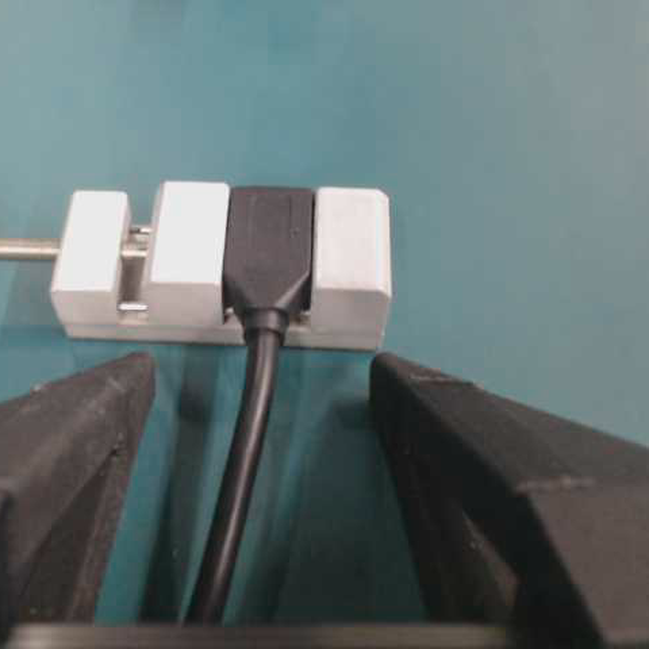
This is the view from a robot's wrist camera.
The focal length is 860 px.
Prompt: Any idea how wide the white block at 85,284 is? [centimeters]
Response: ~1 cm.

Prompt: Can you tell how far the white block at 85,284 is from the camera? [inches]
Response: ~6 in.

